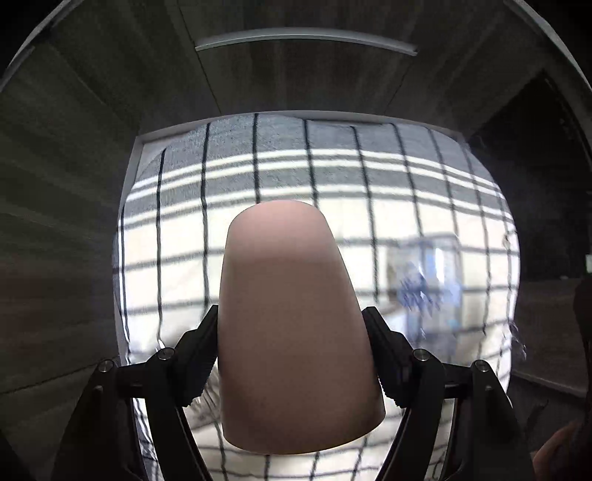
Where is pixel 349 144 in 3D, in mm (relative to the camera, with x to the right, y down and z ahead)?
(69, -131, 252)

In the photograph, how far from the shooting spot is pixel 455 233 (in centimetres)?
23.9

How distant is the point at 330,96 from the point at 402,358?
2.532ft

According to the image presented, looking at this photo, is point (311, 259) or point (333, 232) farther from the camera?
point (333, 232)

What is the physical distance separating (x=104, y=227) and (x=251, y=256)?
2.545ft

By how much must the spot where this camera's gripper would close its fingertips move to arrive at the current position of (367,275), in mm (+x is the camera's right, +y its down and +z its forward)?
(79, -9, 103)

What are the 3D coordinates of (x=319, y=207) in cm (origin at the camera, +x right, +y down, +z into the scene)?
(2.8, -4.7, 24.2)

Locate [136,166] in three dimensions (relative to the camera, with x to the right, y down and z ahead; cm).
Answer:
(-63.8, -34.5, 71.8)

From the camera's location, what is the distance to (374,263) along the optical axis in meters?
0.235

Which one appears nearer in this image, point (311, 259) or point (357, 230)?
point (311, 259)

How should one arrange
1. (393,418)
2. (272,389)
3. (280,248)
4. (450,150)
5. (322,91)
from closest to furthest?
(272,389) < (280,248) < (393,418) < (450,150) < (322,91)

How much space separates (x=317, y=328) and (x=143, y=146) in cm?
103.8

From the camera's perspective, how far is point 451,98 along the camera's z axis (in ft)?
1.677

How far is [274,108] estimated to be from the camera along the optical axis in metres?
0.671

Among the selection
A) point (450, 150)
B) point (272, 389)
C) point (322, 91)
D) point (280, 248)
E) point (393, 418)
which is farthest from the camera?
point (322, 91)

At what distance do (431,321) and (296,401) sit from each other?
0.160 m

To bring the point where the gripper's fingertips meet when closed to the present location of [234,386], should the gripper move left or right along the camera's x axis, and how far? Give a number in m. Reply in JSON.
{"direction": "left", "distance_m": 0.022}

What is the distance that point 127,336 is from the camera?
0.724 ft

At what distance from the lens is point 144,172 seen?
0.819ft

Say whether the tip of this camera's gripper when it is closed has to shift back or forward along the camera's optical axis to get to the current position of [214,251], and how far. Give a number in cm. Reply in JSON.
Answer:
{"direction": "forward", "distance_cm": 10.6}

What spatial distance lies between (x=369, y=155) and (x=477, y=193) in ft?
0.590

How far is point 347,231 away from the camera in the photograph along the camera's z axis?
23.9 cm

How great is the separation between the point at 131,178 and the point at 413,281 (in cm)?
95.4

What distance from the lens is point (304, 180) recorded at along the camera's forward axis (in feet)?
0.807

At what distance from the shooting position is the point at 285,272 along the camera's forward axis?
8.3 cm

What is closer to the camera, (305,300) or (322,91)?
(305,300)

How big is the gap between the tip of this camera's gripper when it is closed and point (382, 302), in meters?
0.140
